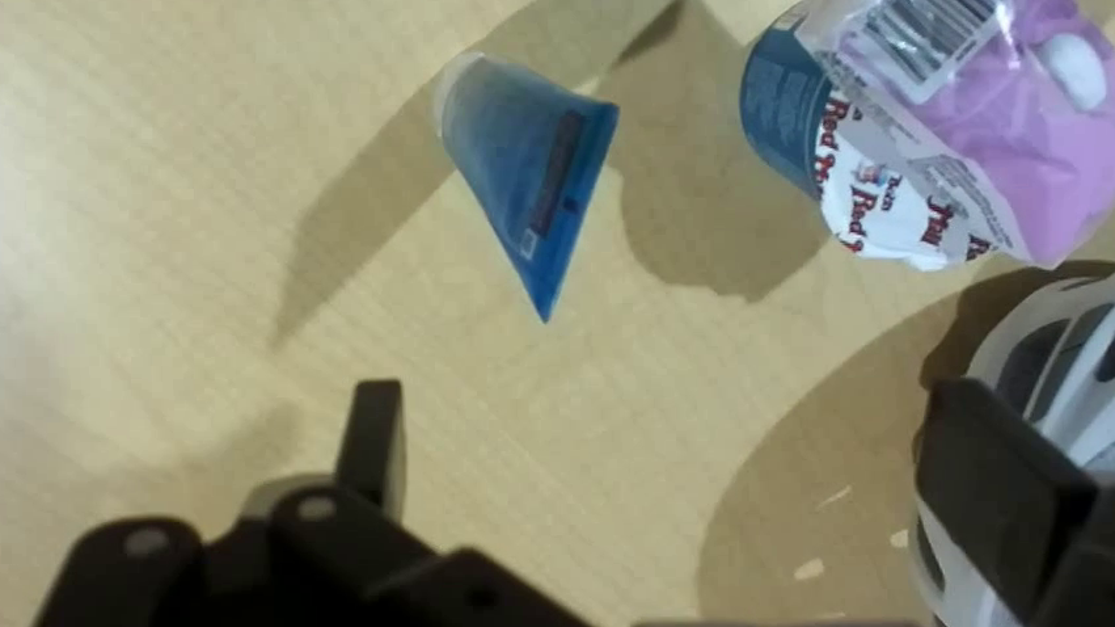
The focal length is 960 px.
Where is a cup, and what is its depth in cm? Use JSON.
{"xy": [781, 100], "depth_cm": 33.9}
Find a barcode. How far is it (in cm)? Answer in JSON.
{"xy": [929, 22], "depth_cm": 26.9}
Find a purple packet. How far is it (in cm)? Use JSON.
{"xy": [1014, 108], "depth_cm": 27.1}
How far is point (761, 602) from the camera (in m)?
0.49
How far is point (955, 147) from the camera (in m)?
0.28
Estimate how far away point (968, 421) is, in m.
0.15
